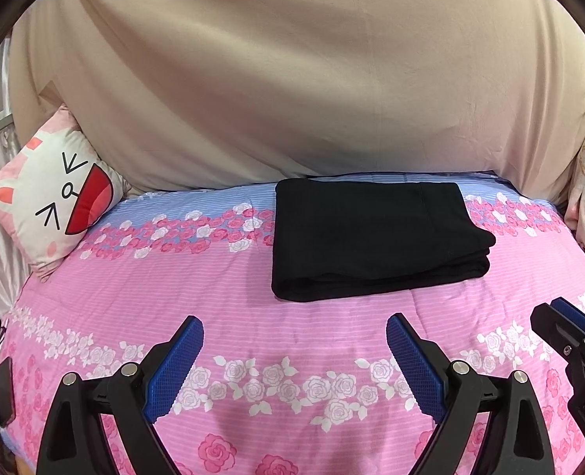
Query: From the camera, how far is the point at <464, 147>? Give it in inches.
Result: The point at <464, 147> is at a depth of 14.4 inches.
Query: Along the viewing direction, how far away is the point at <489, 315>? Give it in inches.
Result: The camera sees the point at <489, 315> at a depth of 8.5 inches.
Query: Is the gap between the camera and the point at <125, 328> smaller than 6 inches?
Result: no
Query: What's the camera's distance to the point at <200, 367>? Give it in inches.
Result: In camera coordinates, the point at <200, 367> has a depth of 8.6 inches.
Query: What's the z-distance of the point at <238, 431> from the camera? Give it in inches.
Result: The distance between the lens and the point at <238, 431> is 6.4 inches.
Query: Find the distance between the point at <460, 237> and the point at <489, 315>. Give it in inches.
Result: The estimated distance from the point at <489, 315> to the point at <460, 237> is 4.3 inches.
